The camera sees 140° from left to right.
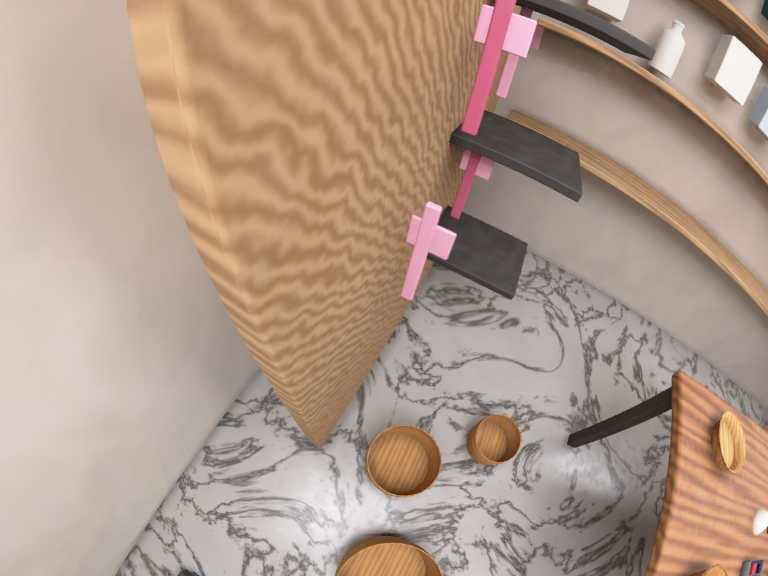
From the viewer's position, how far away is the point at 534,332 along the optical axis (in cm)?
159.6

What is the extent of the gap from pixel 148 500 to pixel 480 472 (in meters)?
1.375

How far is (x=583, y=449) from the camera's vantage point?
1207 mm

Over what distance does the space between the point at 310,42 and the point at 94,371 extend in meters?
0.773

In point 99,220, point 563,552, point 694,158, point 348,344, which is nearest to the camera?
point 99,220

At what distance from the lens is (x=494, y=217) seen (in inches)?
76.52

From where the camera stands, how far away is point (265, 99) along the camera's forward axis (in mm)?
173

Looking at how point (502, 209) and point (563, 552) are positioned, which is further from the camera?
point (502, 209)

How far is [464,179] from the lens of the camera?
2.736 ft

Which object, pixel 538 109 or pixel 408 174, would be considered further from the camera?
pixel 538 109

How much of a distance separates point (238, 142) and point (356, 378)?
1.027m

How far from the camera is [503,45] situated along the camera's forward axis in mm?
364

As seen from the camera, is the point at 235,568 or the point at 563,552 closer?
the point at 235,568

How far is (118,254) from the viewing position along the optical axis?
1.541 ft

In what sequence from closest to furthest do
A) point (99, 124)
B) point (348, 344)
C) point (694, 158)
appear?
point (99, 124)
point (348, 344)
point (694, 158)

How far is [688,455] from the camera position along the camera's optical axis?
1.653ft

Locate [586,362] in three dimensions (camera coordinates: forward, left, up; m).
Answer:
(1.511, -1.165, -0.429)

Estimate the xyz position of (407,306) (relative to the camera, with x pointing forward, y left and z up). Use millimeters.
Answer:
(1549, -116, -92)

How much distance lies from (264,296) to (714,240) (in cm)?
217.8

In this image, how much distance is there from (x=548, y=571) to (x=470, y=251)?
1.463 m

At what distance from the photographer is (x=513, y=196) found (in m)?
1.766

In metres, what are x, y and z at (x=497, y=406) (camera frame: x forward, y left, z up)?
(1.328, -0.529, -0.553)

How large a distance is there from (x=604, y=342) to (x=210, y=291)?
2066mm
